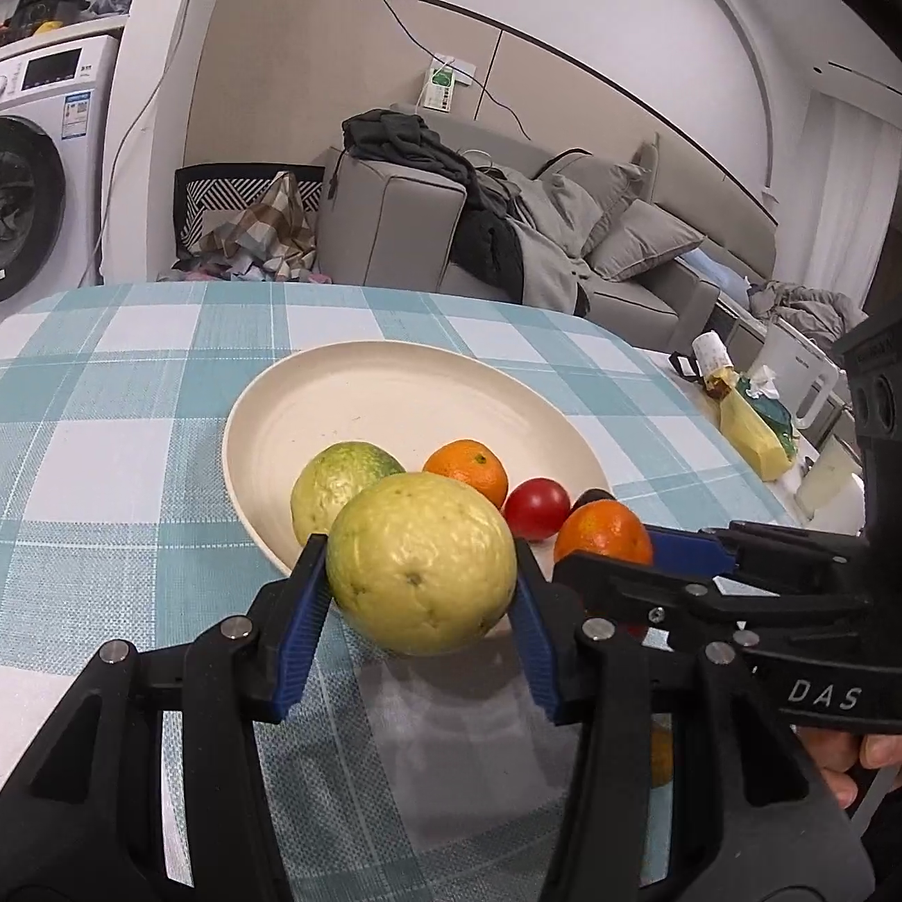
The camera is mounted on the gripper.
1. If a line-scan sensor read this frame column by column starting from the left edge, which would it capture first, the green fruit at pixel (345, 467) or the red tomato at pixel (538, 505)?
the green fruit
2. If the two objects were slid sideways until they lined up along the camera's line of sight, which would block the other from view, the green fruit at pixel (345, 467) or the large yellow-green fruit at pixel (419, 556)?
the large yellow-green fruit
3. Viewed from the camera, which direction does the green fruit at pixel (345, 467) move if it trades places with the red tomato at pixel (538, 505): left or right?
right
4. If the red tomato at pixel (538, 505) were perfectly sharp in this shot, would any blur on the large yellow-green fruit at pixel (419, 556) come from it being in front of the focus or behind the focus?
in front of the focus
